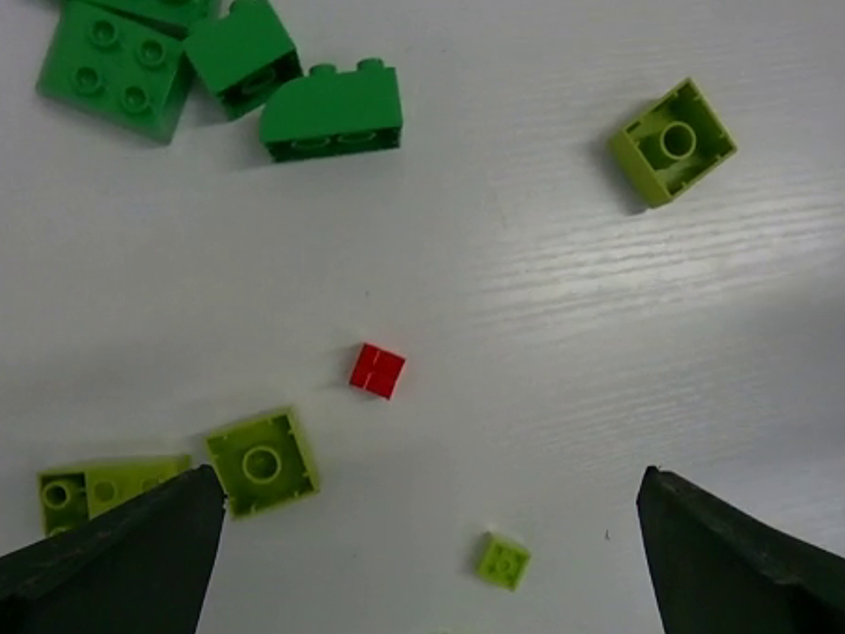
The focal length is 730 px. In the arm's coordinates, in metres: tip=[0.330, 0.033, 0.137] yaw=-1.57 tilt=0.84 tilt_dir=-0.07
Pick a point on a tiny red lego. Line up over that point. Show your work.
Tiny red lego: pixel (375, 372)
Where the gripper would land: (415, 432)
Offset right in the picture ≈ -0.015 m
Offset up in the picture ≈ 0.024 m
Picture right, in the arm's axes = (cos(yaw), sin(yaw)) = (cos(-1.57), sin(-1.57)) = (0.001, -1.000)
Picture up, in the arm's axes = (-sin(yaw), cos(yaw)) = (1.000, 0.001)
Move = offset right × picture right + offset up × picture up = -0.015 × (0.001, -1.000) + 0.024 × (1.000, 0.001) = (0.024, 0.015) m
Goal = tip + move = (0.330, 0.033) + (0.024, 0.015) = (0.354, 0.048) m
Length of the move = √(0.024² + 0.015²) = 0.028 m
Lined up already (within 0.02 m)? 0.028 ≥ 0.02, so no
